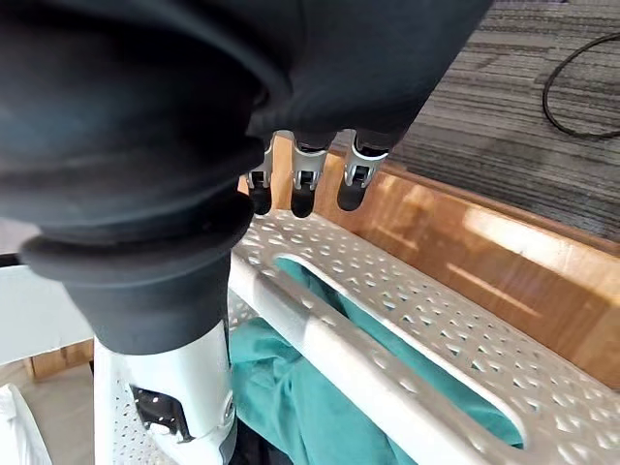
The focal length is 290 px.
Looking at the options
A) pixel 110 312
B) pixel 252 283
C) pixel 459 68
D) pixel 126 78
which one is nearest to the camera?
pixel 126 78

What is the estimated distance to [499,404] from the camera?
0.440ft

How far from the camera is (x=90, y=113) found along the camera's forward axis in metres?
0.038

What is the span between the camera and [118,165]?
43 millimetres

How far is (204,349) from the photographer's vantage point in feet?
0.250

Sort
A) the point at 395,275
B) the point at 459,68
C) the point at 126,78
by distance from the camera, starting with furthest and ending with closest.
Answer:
1. the point at 459,68
2. the point at 395,275
3. the point at 126,78

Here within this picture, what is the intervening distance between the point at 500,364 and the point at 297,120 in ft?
0.568

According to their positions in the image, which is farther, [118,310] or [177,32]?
[118,310]

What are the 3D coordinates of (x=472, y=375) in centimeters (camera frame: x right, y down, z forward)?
(8.4, 6.4, 14.7)

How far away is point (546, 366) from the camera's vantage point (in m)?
0.176

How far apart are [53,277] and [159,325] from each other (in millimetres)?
22

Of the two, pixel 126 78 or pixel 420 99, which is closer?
pixel 126 78

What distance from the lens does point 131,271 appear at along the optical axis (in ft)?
0.171

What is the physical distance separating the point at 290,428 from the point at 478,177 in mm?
548

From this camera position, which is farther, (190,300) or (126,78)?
(190,300)

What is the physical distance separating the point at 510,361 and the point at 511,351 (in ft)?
0.046

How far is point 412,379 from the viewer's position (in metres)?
0.110

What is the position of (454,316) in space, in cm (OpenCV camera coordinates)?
(10.1, 4.7, 19.5)

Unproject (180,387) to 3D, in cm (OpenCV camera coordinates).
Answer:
(-3.1, 3.6, 7.5)

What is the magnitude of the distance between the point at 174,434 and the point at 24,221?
0.067 metres

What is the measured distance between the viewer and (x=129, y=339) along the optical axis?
0.064 meters

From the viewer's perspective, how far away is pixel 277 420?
239mm

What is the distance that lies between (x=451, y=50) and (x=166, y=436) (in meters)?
0.117
